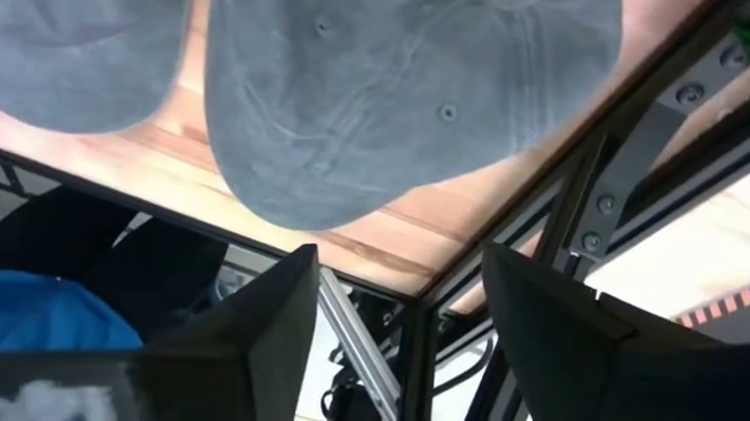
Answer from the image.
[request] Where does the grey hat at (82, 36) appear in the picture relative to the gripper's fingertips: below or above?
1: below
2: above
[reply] 2
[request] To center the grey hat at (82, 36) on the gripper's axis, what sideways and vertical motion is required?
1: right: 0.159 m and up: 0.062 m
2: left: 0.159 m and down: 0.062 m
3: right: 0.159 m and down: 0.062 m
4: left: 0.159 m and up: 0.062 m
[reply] 4
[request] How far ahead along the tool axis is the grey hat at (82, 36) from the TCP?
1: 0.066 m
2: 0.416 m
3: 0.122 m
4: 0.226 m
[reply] 3
